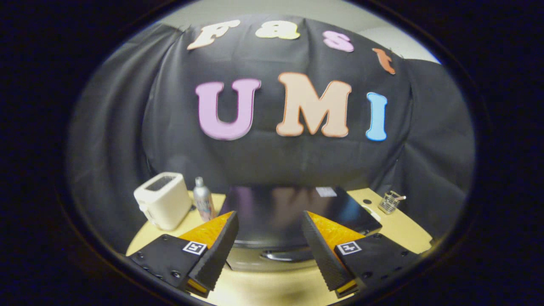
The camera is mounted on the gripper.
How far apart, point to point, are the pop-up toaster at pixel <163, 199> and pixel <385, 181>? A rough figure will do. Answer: 120 cm
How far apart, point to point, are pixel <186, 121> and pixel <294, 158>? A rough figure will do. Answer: 54 cm
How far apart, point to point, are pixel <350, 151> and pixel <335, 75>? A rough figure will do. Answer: 43 cm
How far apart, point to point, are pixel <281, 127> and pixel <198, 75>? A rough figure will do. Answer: 50 cm
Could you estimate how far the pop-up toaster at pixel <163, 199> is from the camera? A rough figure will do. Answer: 30 cm
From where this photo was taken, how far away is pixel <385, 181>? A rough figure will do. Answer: 75 cm
